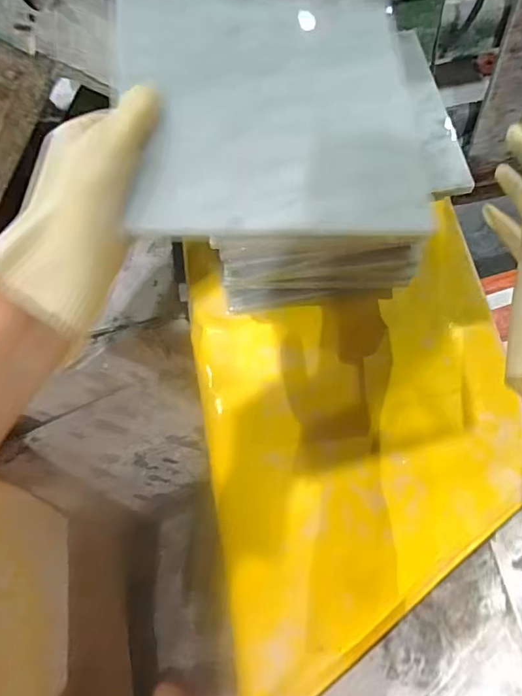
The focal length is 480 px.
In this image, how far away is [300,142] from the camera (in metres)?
0.31

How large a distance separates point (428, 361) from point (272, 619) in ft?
0.95

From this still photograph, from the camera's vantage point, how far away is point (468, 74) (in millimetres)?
1837

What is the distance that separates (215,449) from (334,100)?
1.062 ft

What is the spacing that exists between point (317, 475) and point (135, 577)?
2.546 ft

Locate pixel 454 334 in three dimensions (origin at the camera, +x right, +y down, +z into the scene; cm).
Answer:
(20.4, -1.4, 50.3)

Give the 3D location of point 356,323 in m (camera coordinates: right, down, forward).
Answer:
(0.103, -0.026, 0.517)

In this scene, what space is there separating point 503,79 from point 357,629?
1279 millimetres

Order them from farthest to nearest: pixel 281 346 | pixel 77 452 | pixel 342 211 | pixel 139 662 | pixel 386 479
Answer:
pixel 139 662, pixel 77 452, pixel 281 346, pixel 386 479, pixel 342 211

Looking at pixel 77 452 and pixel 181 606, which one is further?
pixel 181 606

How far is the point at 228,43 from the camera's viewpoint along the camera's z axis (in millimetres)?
318

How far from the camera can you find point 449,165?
0.41m

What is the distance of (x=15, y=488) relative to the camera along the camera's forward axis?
73.7 centimetres

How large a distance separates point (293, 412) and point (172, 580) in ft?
2.90

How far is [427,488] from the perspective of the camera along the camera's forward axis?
44.7 cm

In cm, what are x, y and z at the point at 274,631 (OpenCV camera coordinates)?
(1.2, 24.3, 40.6)

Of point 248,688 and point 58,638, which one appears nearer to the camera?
point 248,688

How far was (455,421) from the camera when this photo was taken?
1.541 ft

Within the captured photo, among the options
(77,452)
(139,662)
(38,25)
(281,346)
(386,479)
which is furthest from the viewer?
(139,662)

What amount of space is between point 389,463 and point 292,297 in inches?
7.97

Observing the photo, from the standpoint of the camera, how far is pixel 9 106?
404 millimetres

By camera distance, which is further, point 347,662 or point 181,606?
point 181,606

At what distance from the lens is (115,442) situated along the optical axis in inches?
30.56
